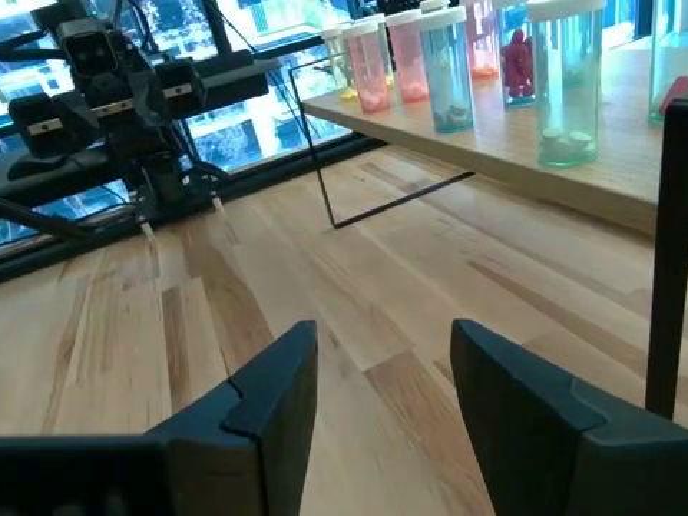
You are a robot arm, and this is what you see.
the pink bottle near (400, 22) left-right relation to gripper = Right.
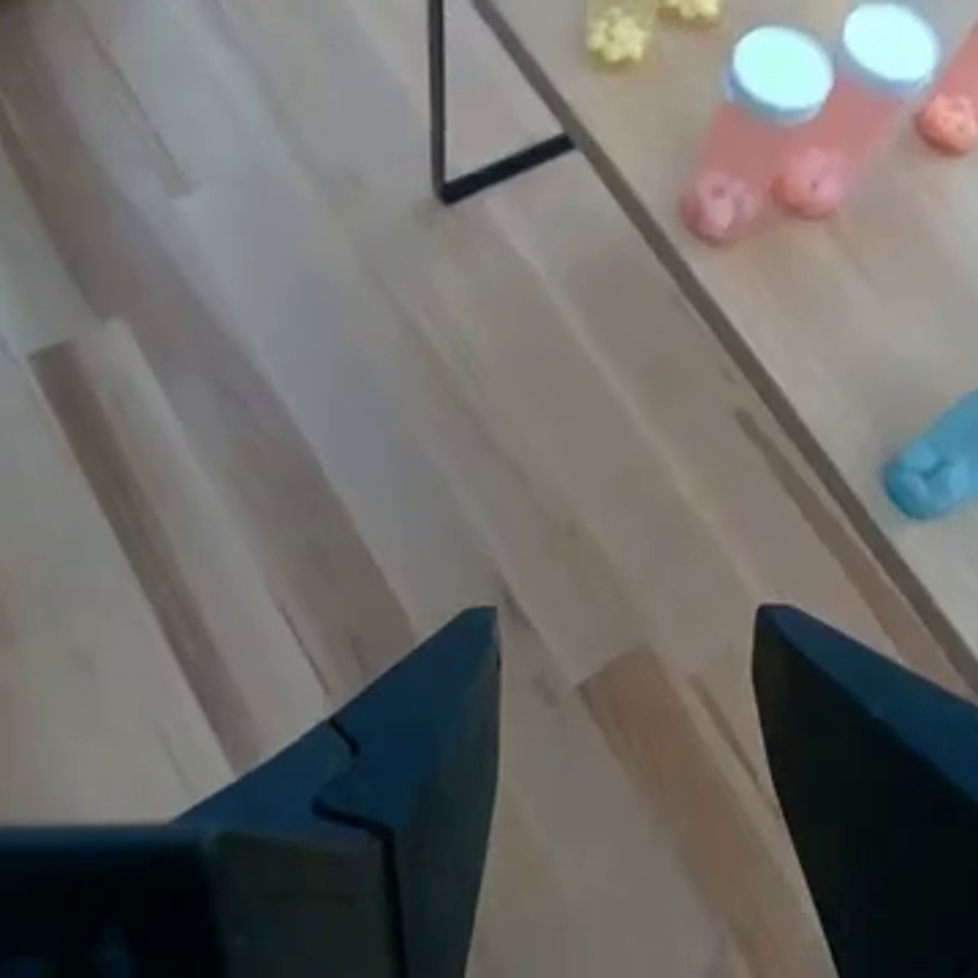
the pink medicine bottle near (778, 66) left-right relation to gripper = Right.
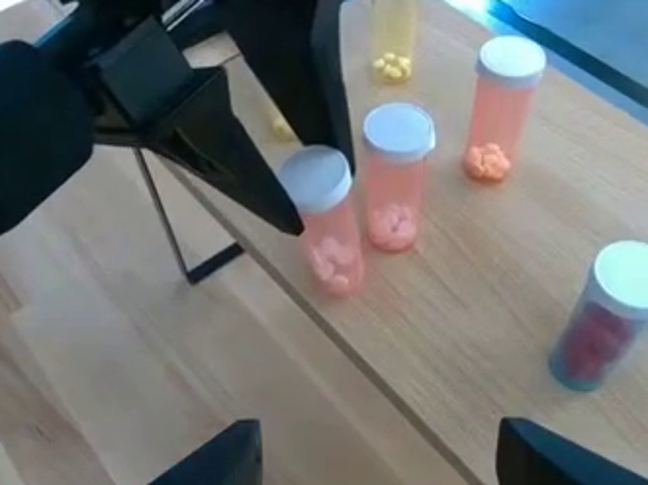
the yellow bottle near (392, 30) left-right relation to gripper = Right.
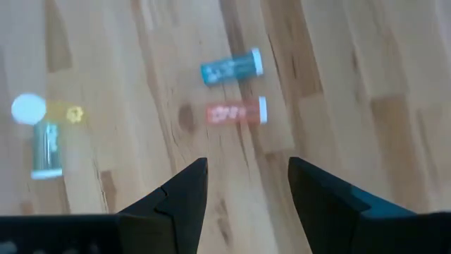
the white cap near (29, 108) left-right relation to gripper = Left.
